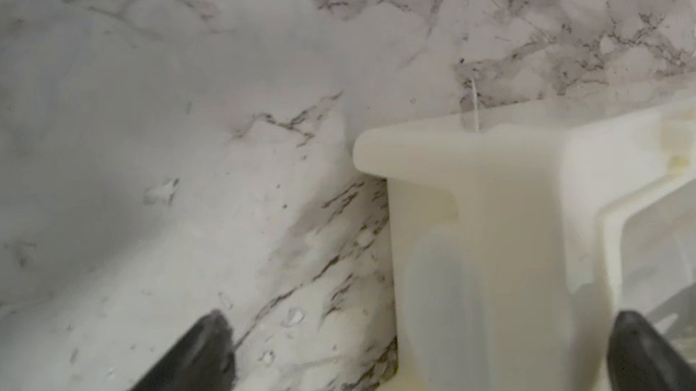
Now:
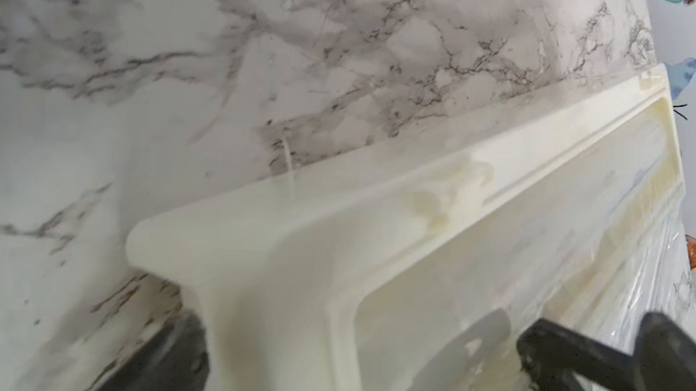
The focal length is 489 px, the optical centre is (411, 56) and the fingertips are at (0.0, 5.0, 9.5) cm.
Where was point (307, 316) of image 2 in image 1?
[587, 223]
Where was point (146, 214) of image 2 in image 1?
[368, 126]
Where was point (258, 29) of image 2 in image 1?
out of view
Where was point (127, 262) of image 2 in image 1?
[353, 167]
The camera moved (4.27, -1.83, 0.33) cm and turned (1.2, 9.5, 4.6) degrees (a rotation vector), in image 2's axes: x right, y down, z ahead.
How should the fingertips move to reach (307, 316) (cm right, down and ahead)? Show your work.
Same point in image 1: (587, 223)
Lens distortion: small
With the camera's turn undone = (587, 223) rotated by (-1.2, -9.5, -4.6) degrees = (513, 216)
Shift in x = 513 − 307 = 206 px
Pixels from centre = 513 − 411 = 102 px
Depth = (focal length × move right − pixels from centre × move ahead) ÷ shift = (489 × 4.27 − 102 × 0.33) ÷ 206 = (2088.03 − 33.66) ÷ 206 = 2054.37 ÷ 206 = 10.0 cm
Right of the camera ≈ -2.1 cm
Down from the camera ≈ 5.0 cm
From the fingertips = (right, down, depth) − fingertips = (-2.1, 5.0, 10.0) − (0.0, 5.0, 9.5) = (-2.1, 0.0, 0.5) cm
Between the fingers? maybe
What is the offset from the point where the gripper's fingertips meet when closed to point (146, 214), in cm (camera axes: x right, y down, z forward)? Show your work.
Same point in image 1: (368, 126)
Lens distortion: small
With the camera's turn undone = (368, 126) rotated by (-1.2, -9.5, -4.6) degrees = (291, 145)
Shift in x = 291 − 146 = 145 px
Pixels from centre = 291 − 411 = -120 px
Depth = (focal length × move right − pixels from centre × move ahead) ÷ shift = (489 × 4.27 − (-120) × 0.33) ÷ 145 = (2088.03 − (-39.6)) ÷ 145 = 2127.63 ÷ 145 = 14.7 cm
Right of the camera ≈ -8.0 cm
Down from the camera ≈ 4.4 cm
From the fingertips = (right, down, depth) − fingertips = (-8.0, 4.4, 14.7) − (0.0, 5.0, 9.5) = (-8.0, -0.6, 5.2) cm
Between the fingers? no
